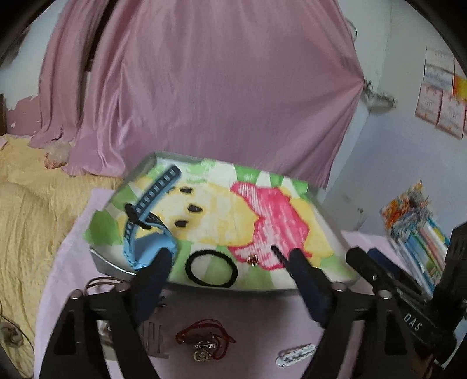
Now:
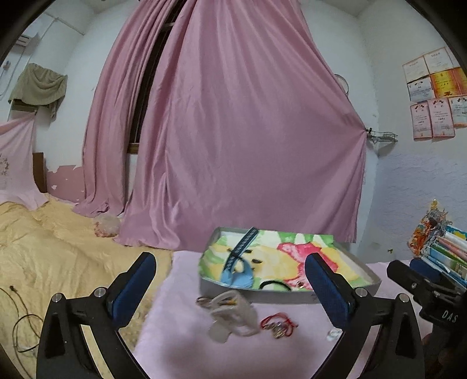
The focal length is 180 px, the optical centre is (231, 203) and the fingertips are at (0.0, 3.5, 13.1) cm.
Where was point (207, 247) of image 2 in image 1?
[124, 185]
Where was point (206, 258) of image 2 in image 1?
[115, 205]
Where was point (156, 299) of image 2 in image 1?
[46, 281]
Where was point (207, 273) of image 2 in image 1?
[107, 235]
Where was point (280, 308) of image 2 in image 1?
[212, 310]
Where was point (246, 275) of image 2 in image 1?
[167, 241]
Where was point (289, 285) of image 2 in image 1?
[236, 259]
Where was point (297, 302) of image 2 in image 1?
[242, 298]
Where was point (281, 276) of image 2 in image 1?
[226, 239]
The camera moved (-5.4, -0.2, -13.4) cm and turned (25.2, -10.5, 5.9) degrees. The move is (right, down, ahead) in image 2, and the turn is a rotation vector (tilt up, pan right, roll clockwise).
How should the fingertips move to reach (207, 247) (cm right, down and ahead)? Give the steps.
In image 1: (124, 185)
Lens distortion: too large to triangulate
Depth ≈ 35.4 cm
Right of the camera ≈ -4.8 cm
Down from the camera ≈ 9.0 cm
From the fingertips = (right, down, depth) - fingertips = (-4.8, 9.0, 35.4) - (0.0, 3.5, 13.1) = (-4.8, 5.5, 22.3) cm
Between the fingers? no
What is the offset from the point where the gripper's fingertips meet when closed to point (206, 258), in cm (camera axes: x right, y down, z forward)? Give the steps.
In image 1: (115, 205)
Lens distortion: too large to triangulate
Depth ≈ 31.6 cm
Right of the camera ≈ -4.5 cm
Down from the camera ≈ 10.2 cm
From the fingertips = (right, down, depth) - fingertips = (-4.5, 10.2, 31.6) - (0.0, 3.5, 13.1) = (-4.5, 6.7, 18.5) cm
Between the fingers? no
